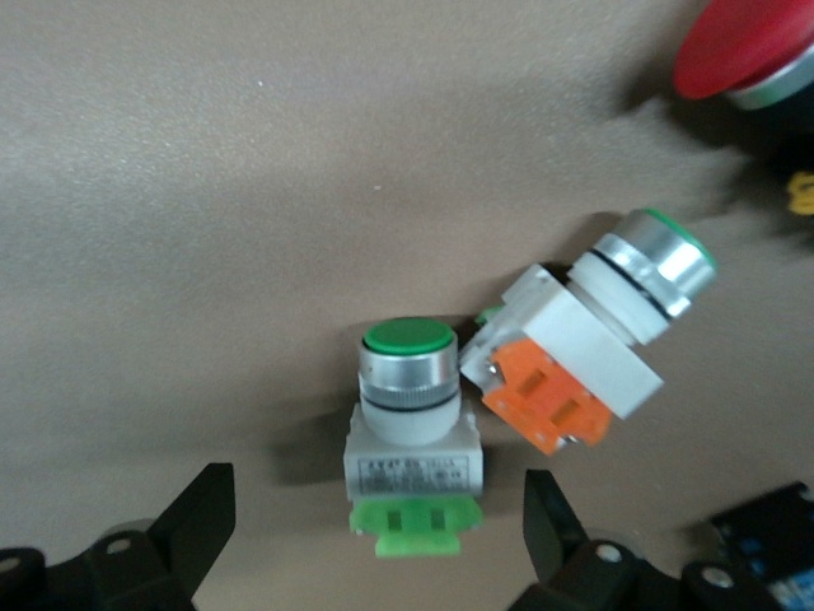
Seen from the camera, the red-capped button seen at [744, 51] lies at a depth of 9.6 cm.
In the left-right direction, the green-based button seen at [408, 439] is displaced from the claw by 1.0 cm right.
For the TCP to aim directly at the orange-based button seen at [588, 331], the required in-plane correction is 5.2 cm right and 6.1 cm up.
To center the red-capped button seen at [744, 51] on the tool axis, the gripper moves 7.6 cm right and 11.9 cm up.
